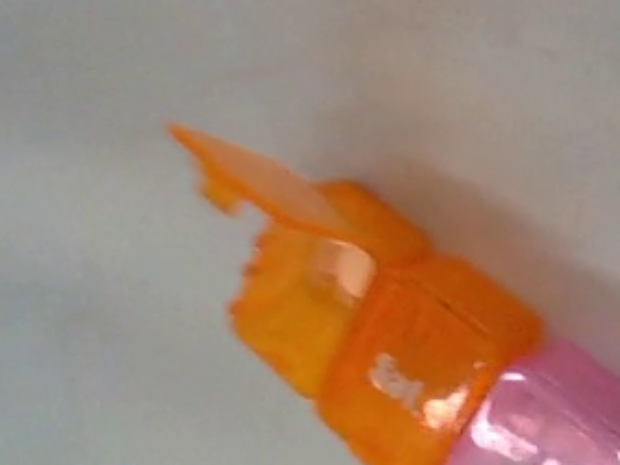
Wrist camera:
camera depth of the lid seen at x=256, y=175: 0.139 m.
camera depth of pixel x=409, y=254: 0.167 m.
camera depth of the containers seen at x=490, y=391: 0.150 m.
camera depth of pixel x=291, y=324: 0.176 m.
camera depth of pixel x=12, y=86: 0.257 m.
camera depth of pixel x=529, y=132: 0.159 m.
